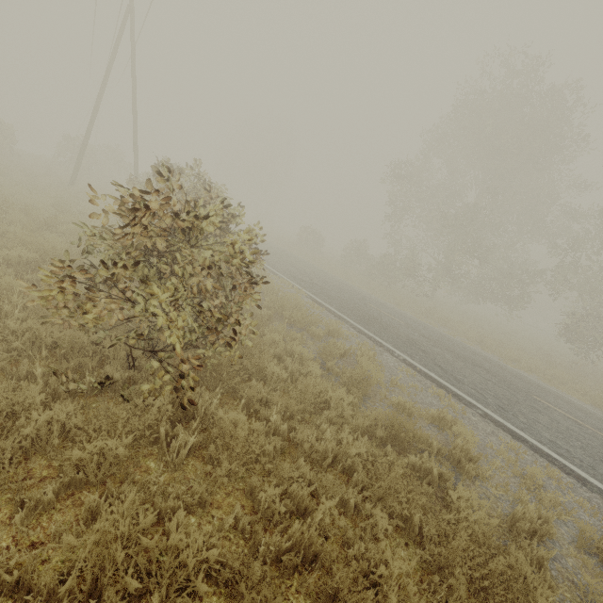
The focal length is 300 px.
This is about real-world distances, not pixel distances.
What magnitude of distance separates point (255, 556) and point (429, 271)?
2481cm

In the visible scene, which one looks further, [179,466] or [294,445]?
[294,445]

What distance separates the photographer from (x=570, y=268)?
19484mm

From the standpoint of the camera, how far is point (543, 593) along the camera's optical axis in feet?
10.3

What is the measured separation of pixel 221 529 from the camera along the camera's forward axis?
2.83m

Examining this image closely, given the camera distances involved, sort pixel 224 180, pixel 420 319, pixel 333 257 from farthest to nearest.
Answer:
1. pixel 224 180
2. pixel 333 257
3. pixel 420 319

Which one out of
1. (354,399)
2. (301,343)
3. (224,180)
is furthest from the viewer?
(224,180)

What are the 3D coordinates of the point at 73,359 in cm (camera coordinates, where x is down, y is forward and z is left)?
(78, 404, 305)

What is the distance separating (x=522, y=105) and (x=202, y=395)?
89.8 feet

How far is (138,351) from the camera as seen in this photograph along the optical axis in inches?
179

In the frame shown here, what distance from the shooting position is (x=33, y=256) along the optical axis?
6.26m

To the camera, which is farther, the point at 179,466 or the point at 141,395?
the point at 141,395

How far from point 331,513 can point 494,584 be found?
71.4 inches

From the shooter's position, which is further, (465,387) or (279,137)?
(279,137)

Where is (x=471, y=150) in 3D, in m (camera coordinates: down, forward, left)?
(-11.01, 21.95, -12.38)

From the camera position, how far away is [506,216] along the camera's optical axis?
24078 mm

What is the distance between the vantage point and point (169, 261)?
390 cm

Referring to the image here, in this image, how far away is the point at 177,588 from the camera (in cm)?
245

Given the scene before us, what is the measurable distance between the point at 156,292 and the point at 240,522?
2440 millimetres

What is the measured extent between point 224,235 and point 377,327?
23.2 ft

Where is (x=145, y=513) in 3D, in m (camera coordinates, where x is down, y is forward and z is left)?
(2.03, 2.90, 1.50)

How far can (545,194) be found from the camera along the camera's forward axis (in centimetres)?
2311

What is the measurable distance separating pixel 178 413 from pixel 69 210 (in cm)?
1136
